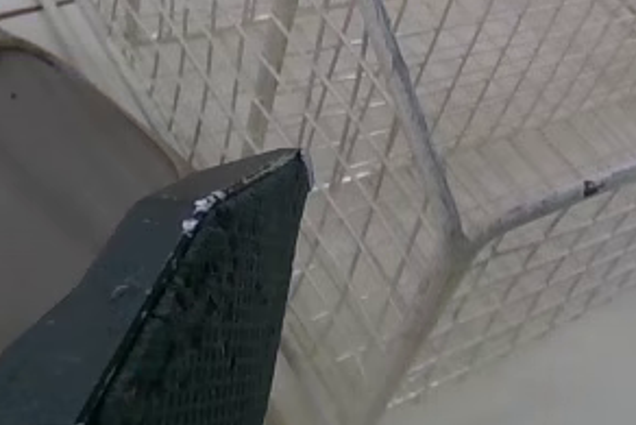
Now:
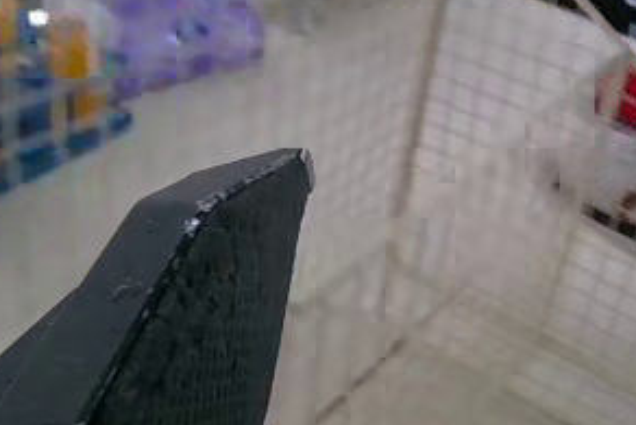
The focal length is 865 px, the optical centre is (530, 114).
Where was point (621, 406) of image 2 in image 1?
out of view
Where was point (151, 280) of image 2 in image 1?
on the gripper
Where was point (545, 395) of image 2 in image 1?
out of view
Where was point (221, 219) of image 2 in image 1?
on the gripper
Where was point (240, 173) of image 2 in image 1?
on the gripper
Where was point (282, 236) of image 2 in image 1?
on the gripper
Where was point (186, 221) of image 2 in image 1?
on the gripper
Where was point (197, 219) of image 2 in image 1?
on the gripper
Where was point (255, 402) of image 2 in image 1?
on the gripper
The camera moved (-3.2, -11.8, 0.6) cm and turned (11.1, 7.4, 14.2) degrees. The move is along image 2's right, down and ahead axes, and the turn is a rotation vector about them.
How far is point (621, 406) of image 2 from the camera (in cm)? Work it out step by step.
In image 1: out of view, so can't triangulate
Depth ≈ 41.9 cm
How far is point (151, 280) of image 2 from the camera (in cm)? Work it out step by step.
In image 1: it moves with the camera, so can't triangulate
Depth ≈ 6.6 cm
